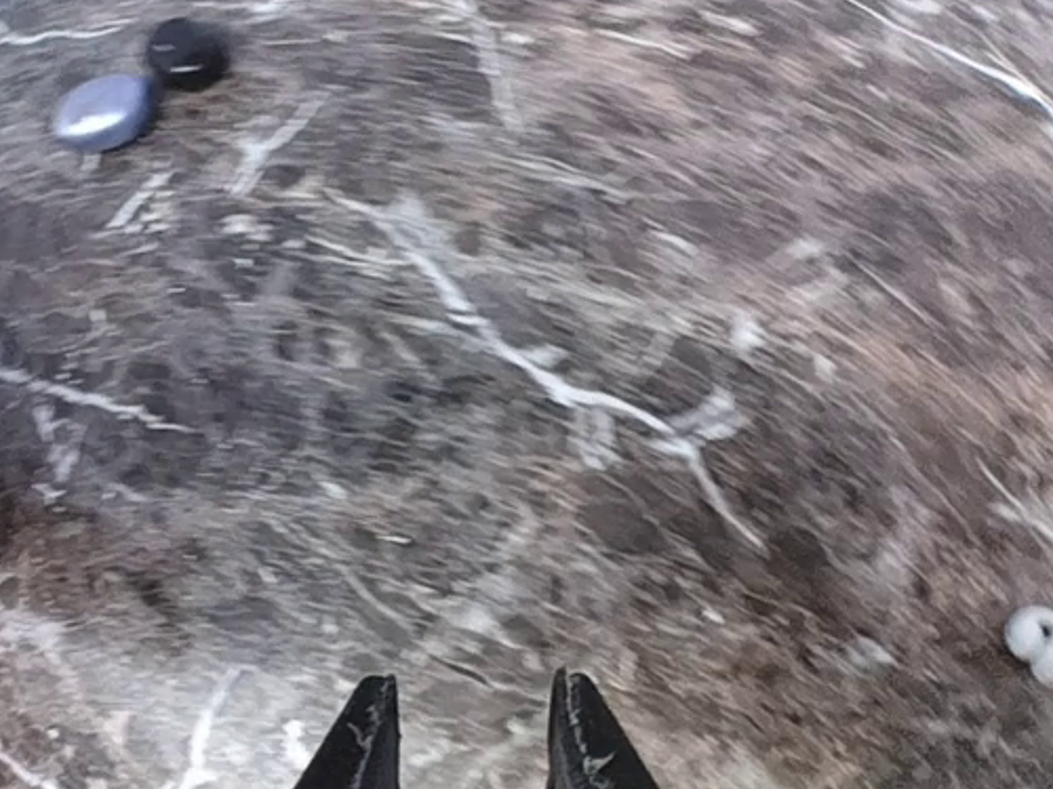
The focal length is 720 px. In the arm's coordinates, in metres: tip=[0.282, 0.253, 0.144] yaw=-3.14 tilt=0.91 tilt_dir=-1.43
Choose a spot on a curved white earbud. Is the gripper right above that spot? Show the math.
Curved white earbud: at (1041, 638)
Spot straight below the gripper: (549, 682)
Offset right in the picture ≈ 0.170 m
Offset up in the picture ≈ -0.008 m, ignoring height (the point only appears above the landing spot because of the viewpoint)
Picture right, in the arm's axes = (cos(yaw), sin(yaw)) = (cos(-3.14), sin(-3.14)) = (-1.000, -0.002)
Picture up, in the arm's axes = (-sin(yaw), cos(yaw)) = (0.002, -1.000)
Move = offset right × picture right + offset up × picture up = 0.170 × (-1.000, -0.002) + (-0.008) × (0.002, -1.000) = (-0.170, 0.008) m
Goal = tip + move = (0.282, 0.253) + (-0.170, 0.008) = (0.112, 0.261) m
Length of the move = √((-0.170)² + 0.008²) = 0.170 m
Lined up (within 0.02 m)? 0.170 ≥ 0.02, so no
